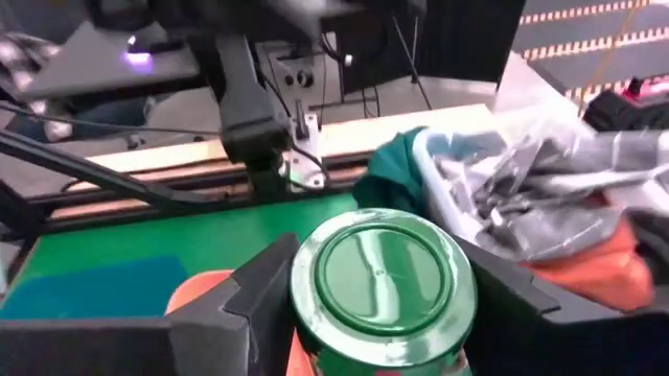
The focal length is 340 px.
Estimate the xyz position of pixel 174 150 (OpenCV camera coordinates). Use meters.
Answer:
(-0.303, -0.073, 0.630)

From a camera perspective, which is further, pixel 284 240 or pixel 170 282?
pixel 170 282

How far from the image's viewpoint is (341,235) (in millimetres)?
92

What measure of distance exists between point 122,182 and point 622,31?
4.073 m

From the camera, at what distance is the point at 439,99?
7.722ft

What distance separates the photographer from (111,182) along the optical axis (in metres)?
0.455

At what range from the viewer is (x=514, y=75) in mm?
2589

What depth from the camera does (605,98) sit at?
5.214ft

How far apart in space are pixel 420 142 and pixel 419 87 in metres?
2.217

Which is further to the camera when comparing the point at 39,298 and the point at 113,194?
the point at 113,194

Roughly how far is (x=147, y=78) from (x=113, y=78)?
0.076 meters

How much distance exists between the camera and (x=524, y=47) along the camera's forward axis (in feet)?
9.613

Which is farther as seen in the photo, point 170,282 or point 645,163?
point 170,282

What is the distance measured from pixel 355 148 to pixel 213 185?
24.2cm

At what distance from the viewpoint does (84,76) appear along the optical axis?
2.487 ft

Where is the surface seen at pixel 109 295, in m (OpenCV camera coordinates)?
(-0.292, 0.135, 0.431)

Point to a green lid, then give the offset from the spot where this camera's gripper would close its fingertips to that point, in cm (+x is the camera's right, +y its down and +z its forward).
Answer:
[382, 281], offset (0.1, 0.5, -2.4)

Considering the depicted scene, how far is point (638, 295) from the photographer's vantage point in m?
0.258
